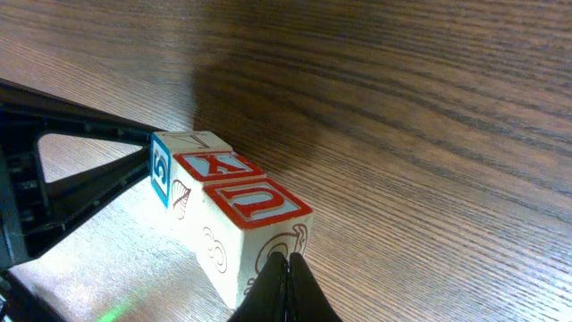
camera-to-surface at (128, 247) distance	23.2 cm.
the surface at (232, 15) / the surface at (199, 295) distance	17.9 cm.
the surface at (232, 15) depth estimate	14.2 cm.
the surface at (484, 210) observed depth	10.8 cm.
